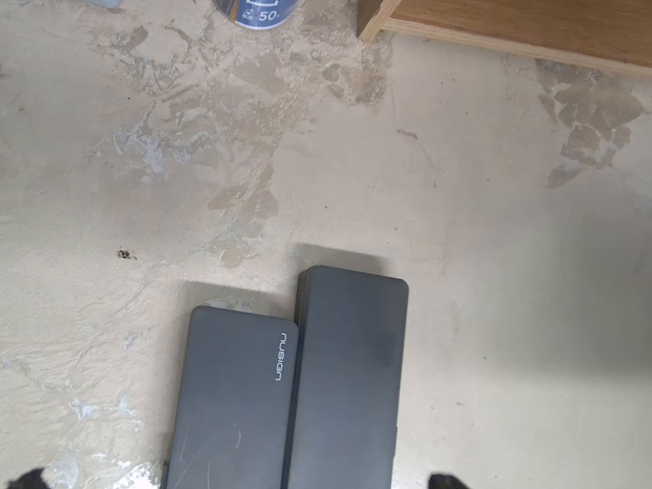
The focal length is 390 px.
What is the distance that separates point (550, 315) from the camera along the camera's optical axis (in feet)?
1.114

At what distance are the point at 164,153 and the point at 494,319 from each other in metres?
0.265

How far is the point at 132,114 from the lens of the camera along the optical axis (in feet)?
0.811

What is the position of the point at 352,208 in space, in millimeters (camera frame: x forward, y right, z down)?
(295, 16, -23)

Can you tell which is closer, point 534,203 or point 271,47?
point 271,47

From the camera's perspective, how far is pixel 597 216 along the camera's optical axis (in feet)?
1.208

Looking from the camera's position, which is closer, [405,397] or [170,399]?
[170,399]

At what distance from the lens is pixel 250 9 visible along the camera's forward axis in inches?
10.49

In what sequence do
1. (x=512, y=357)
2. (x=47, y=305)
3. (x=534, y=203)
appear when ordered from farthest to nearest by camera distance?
(x=534, y=203) > (x=512, y=357) > (x=47, y=305)

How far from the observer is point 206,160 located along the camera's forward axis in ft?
0.857

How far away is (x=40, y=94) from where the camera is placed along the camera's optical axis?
0.227 meters

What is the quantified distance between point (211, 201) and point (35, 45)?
0.148 m

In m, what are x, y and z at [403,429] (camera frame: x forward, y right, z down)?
(0.285, 0.051, 0.122)

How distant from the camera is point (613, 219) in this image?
0.373 m

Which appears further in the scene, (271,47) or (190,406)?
(271,47)

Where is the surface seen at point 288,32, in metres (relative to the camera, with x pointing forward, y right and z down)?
(0.296, -0.031, -0.144)

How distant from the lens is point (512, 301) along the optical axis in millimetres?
330

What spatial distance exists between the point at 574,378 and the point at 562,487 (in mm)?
75

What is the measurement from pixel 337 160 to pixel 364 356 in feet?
0.429

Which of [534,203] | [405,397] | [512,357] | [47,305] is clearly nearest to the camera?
[47,305]

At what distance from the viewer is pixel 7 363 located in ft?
0.655

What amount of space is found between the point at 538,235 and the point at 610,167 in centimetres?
8.9

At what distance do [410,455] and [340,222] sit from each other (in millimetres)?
161
